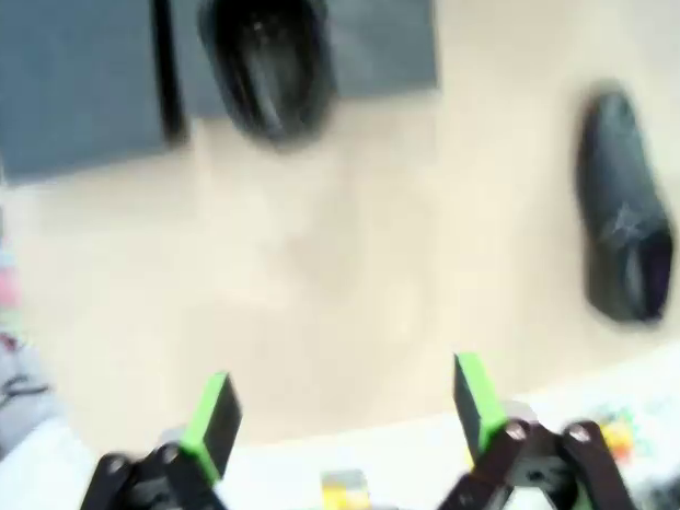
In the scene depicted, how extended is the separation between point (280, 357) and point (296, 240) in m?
0.126

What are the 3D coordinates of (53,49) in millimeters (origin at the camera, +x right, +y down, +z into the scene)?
(-261, -188, 259)

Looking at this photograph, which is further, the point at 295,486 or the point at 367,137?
the point at 295,486

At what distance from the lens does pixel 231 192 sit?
37.4 cm

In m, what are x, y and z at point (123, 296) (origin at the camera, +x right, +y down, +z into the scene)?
(-0.238, 0.044, 0.391)

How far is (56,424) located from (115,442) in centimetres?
138.0

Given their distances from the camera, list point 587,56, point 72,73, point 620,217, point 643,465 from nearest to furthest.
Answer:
point 72,73
point 620,217
point 587,56
point 643,465

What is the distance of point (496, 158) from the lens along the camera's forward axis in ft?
1.211

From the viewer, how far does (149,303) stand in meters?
0.393

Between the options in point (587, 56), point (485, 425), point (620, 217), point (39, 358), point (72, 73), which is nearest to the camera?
point (485, 425)

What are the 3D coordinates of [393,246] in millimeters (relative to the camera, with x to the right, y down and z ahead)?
(52, -8, 385)

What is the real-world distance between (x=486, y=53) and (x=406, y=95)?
0.326 feet

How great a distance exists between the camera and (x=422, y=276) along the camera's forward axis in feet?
1.285

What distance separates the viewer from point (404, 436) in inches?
23.12

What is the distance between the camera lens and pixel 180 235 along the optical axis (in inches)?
14.99

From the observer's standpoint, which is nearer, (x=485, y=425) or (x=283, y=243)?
(x=485, y=425)

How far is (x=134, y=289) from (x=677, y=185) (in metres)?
0.666

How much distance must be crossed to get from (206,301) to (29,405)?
177.0cm

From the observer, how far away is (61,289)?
0.389 m

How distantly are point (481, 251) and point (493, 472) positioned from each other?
330 mm

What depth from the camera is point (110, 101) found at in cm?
28.4

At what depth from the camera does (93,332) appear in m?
0.399
